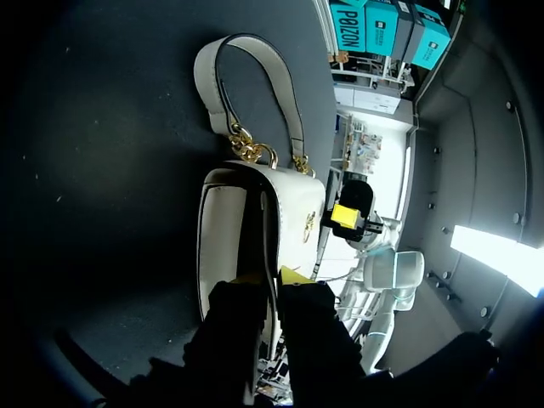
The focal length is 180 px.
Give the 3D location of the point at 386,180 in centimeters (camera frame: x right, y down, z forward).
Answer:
(337.2, -64.6, 450.0)

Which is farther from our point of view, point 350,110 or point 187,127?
point 350,110

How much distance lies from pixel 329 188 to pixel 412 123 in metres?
4.82

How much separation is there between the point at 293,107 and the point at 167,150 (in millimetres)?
139

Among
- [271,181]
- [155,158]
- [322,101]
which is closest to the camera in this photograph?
[155,158]

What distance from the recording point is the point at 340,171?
457.1 cm

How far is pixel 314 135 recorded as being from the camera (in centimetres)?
35.2

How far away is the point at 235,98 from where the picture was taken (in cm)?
10.6

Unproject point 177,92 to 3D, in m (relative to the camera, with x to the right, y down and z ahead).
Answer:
(-0.046, -0.054, 0.067)

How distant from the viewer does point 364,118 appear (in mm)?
4158

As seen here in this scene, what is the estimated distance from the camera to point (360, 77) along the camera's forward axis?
9.122 feet

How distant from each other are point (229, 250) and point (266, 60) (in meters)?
0.14

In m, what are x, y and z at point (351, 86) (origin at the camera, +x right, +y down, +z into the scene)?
(1.728, -2.518, 3.020)

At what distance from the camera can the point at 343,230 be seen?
0.32 metres

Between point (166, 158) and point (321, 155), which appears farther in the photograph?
point (321, 155)

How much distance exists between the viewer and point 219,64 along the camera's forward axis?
0.08m

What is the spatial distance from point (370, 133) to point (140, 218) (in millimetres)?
5701

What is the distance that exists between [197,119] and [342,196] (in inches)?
12.33

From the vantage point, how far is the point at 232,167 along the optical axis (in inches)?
3.73

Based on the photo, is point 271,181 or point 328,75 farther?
point 328,75

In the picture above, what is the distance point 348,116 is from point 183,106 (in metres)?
5.29

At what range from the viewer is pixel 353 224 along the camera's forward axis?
0.755 feet

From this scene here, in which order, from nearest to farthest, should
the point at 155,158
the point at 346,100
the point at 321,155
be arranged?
the point at 155,158, the point at 321,155, the point at 346,100
